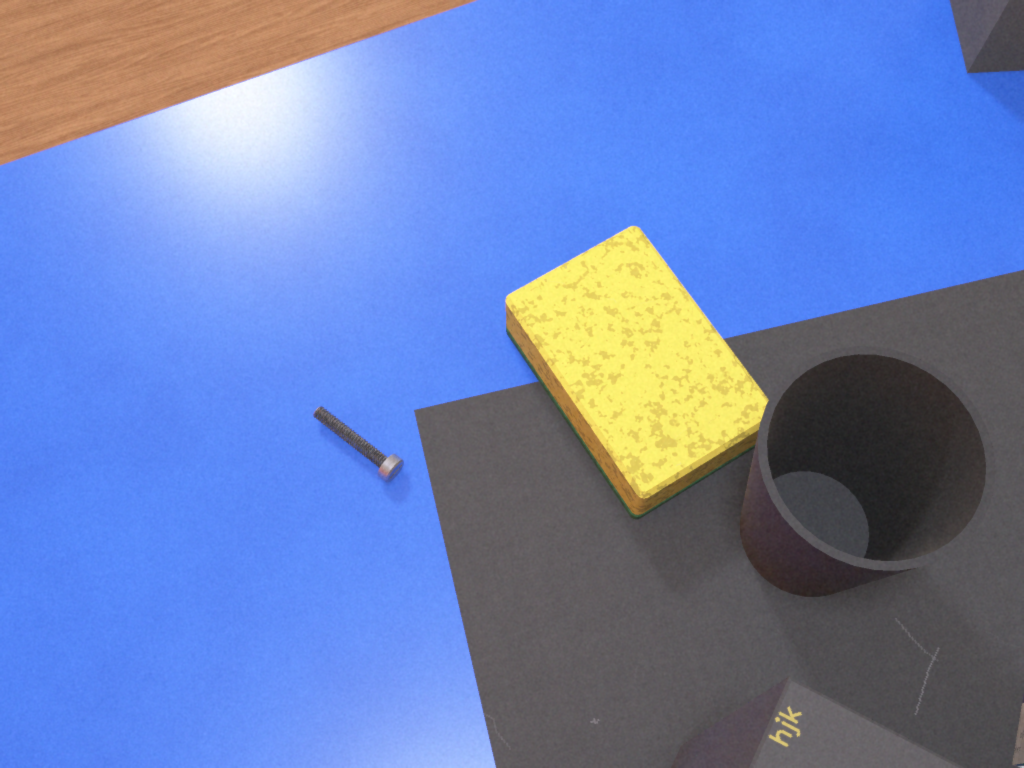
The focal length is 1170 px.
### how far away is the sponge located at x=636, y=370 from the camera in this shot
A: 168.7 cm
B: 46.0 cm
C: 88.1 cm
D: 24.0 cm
B

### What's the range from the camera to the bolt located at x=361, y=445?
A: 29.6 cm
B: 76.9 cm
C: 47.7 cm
C

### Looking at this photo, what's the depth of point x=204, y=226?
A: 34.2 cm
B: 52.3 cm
B

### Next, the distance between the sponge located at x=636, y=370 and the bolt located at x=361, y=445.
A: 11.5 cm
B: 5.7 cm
A

